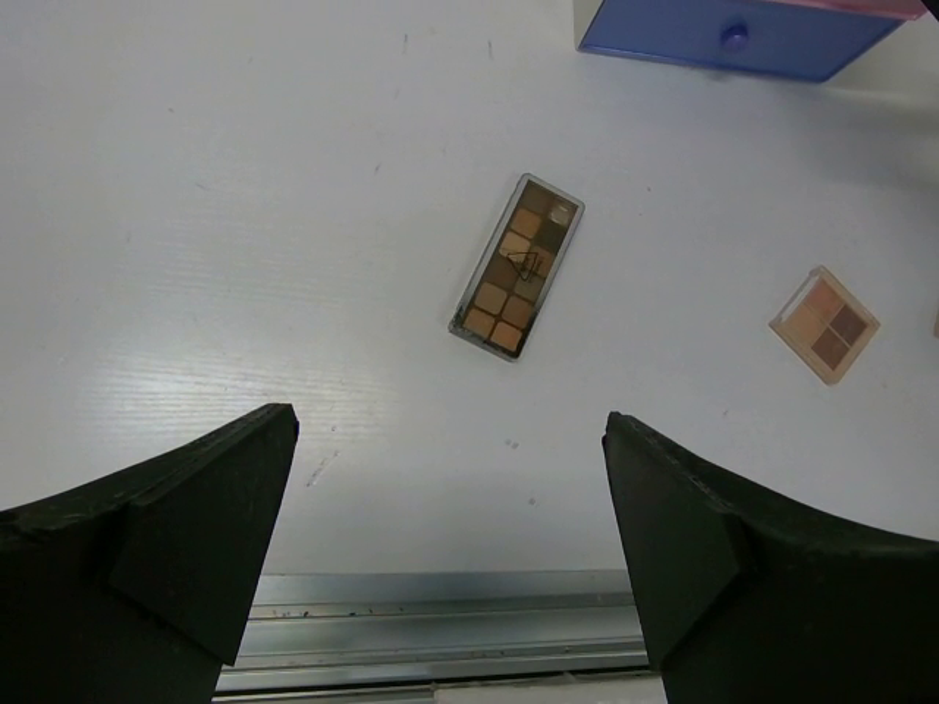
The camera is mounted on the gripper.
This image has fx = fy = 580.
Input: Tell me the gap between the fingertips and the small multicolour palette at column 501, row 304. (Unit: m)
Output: 0.253
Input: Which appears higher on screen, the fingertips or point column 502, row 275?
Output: point column 502, row 275
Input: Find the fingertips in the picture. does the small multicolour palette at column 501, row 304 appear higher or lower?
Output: higher
